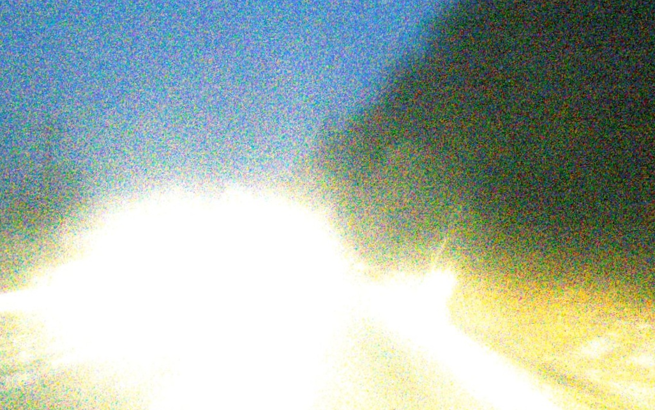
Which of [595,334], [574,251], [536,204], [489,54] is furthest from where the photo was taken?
[489,54]

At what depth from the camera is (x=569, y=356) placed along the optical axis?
48.1 feet

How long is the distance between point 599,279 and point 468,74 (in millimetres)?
21221

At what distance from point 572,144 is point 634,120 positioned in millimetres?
2665

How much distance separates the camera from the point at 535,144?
3233 centimetres

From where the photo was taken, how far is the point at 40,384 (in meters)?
12.1

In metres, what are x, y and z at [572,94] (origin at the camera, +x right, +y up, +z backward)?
(6.63, 2.82, -27.81)

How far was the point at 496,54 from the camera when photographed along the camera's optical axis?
116 feet

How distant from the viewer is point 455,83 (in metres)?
37.1

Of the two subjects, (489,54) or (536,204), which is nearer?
(536,204)

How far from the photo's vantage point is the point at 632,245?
19.0 metres

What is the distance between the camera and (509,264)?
93.0 ft

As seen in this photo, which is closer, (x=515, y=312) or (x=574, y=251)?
(x=515, y=312)

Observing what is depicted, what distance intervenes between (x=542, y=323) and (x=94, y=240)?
11.5 meters

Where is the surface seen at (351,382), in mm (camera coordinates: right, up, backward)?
(290, -2029, -12347)

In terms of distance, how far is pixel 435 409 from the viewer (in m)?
10.4

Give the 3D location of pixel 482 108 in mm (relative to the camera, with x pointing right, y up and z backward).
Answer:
(5689, 3367, -37920)

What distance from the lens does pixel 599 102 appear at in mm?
24438

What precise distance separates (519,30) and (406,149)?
80.6 ft

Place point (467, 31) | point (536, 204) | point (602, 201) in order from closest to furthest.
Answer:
point (602, 201) → point (536, 204) → point (467, 31)

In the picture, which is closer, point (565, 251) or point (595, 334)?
point (595, 334)

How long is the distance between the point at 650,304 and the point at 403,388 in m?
4.70

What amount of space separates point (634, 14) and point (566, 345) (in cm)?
908
